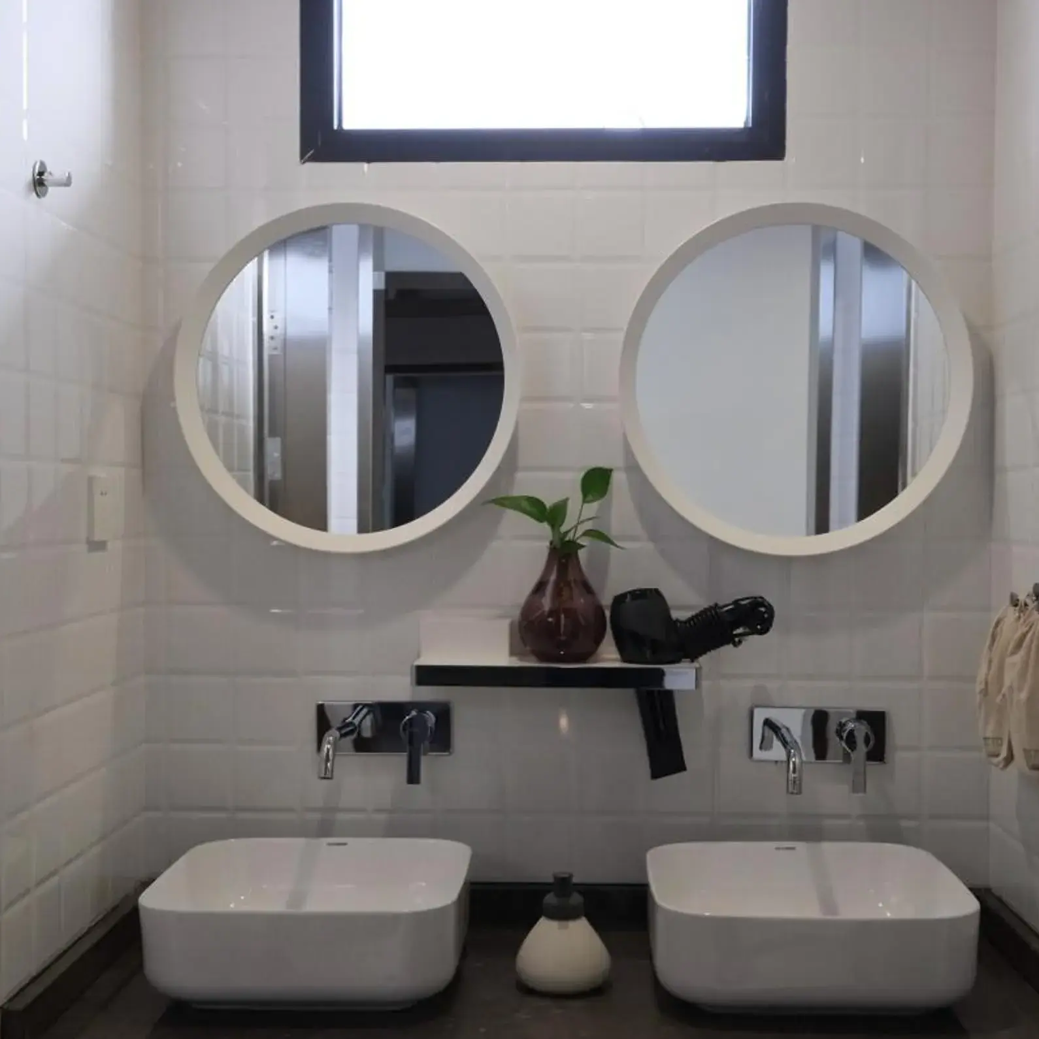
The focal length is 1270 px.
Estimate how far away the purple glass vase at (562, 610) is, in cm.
171.1
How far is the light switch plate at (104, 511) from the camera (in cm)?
167.5
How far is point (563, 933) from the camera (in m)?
1.542
